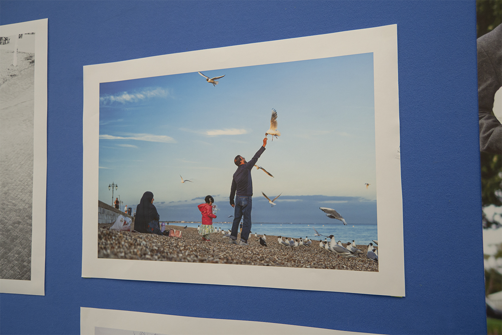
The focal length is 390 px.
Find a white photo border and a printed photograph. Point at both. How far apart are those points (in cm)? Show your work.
White photo border: at (262, 57), depth ≈ 71.3 cm
Printed photograph: at (242, 165), depth ≈ 70.5 cm
Offset across the image ≈ 20.2 cm
Depth offset = 71.3 - 70.5 = 0.8 cm
Straight-line distance = sqrt(offset across the image^2 + depth offset^2) = sqrt(20.2^2 + 0.8^2) = 20.2 cm
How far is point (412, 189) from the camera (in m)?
0.643
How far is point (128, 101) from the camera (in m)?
0.775
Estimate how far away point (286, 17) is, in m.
0.712
